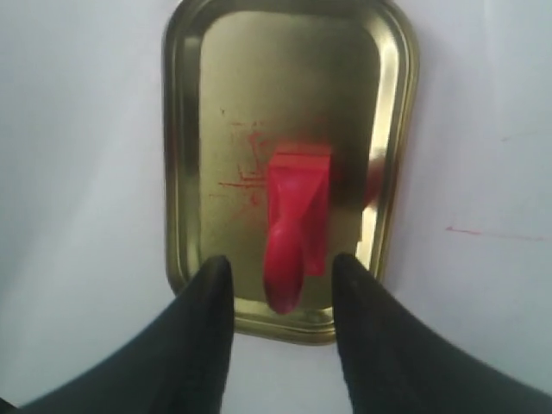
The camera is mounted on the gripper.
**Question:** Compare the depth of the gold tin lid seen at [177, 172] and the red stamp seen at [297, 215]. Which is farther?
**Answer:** the gold tin lid

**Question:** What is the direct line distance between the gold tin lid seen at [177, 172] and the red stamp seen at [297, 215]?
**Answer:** 70 millimeters

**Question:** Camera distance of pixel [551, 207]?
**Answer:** 151 millimeters

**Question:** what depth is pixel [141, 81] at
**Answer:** 168 millimeters

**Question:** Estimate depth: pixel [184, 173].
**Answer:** 173 millimeters

